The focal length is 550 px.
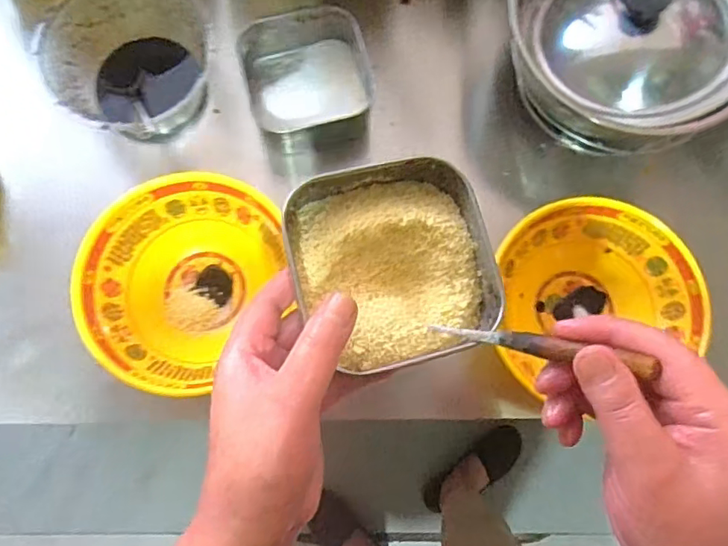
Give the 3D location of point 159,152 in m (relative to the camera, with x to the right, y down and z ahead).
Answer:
(-0.205, -0.121, 0.551)

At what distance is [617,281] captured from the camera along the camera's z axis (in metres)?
0.48

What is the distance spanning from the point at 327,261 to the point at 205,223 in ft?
0.71

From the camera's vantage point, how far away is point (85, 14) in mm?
487

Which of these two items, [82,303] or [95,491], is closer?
[82,303]

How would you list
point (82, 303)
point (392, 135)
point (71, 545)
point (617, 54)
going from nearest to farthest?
point (82, 303), point (617, 54), point (392, 135), point (71, 545)

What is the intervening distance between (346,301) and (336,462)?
1046mm

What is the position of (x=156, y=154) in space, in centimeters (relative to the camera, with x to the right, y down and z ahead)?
(-20.8, -11.9, 55.0)

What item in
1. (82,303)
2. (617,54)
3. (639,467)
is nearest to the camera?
(639,467)

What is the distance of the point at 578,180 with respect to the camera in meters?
0.64

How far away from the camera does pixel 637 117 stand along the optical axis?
0.47 m

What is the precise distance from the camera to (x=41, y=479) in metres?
1.19

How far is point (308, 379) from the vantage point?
26.3 cm

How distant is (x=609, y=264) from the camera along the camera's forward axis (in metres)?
0.48

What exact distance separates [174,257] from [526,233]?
11.82 inches

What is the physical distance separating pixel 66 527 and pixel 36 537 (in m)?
0.06

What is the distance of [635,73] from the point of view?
0.47 m

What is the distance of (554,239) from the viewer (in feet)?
1.54

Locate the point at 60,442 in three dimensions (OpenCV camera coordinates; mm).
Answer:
(-668, 373, 1204)

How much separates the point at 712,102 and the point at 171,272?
473 millimetres

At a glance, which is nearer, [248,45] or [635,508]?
[635,508]

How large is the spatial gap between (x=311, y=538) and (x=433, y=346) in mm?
1039

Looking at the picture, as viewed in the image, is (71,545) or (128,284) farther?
(71,545)
